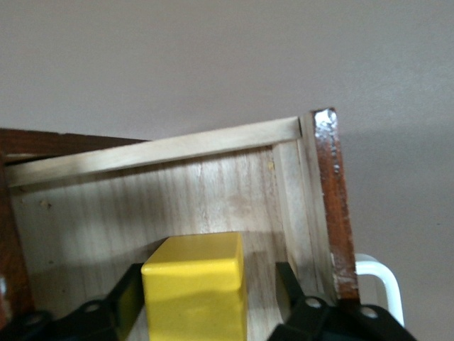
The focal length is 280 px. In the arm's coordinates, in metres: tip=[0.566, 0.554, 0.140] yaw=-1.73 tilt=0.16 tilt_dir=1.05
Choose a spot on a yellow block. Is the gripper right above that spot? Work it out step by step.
Yellow block: at (191, 273)
Spot straight below the gripper: (210, 271)
Offset right in the image ≈ -0.003 m
Offset up in the image ≈ 0.012 m
Image right, in the arm's axes = (cos(yaw), sin(yaw)) = (cos(-1.73), sin(-1.73)) = (-0.159, -0.987)
Image up, in the arm's axes = (-sin(yaw), cos(yaw)) = (0.987, -0.159)
Move = offset right × image right + offset up × image up = -0.003 × (-0.159, -0.987) + 0.012 × (0.987, -0.159) = (0.012, 0.001) m
Target = tip + move = (0.566, 0.554) + (0.012, 0.001) = (0.578, 0.555) m
Length of the move = √(0.012² + 0.001²) = 0.012 m
Lined up (within 0.02 m)? 0.012 < 0.02, so yes
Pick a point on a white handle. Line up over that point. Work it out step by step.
White handle: at (390, 280)
Spot straight below the gripper: (210, 271)
Offset right in the image ≈ 0.099 m
Offset up in the image ≈ 0.002 m
Image right, in the arm's axes = (cos(yaw), sin(yaw)) = (cos(-1.73), sin(-1.73)) = (-0.159, -0.987)
Image up, in the arm's axes = (-sin(yaw), cos(yaw)) = (0.987, -0.159)
Move = offset right × image right + offset up × image up = 0.099 × (-0.159, -0.987) + 0.002 × (0.987, -0.159) = (-0.014, -0.098) m
Target = tip + move = (0.566, 0.554) + (-0.014, -0.098) = (0.552, 0.456) m
Length of the move = √((-0.014)² + (-0.098)²) = 0.099 m
Lined up before the move (within 0.02 m)? 0.099 ≥ 0.02, so no
